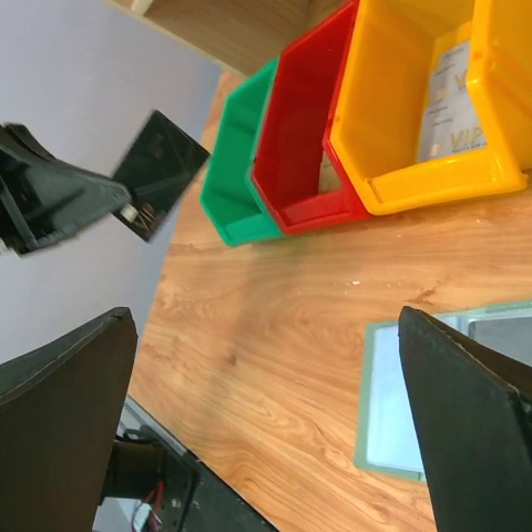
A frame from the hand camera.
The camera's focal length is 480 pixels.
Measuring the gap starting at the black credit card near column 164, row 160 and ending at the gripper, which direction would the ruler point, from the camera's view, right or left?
right
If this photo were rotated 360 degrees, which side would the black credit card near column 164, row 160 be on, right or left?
left
